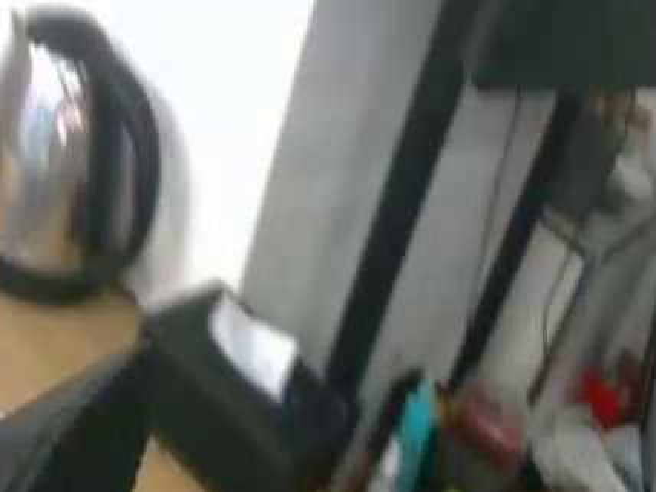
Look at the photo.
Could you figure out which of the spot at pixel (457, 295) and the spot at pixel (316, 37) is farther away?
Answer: spot at pixel (457, 295)
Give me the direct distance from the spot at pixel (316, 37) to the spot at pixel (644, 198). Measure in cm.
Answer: 162.6
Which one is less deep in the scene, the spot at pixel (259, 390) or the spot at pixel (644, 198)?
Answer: spot at pixel (259, 390)
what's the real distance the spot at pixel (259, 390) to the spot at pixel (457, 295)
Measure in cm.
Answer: 60.3
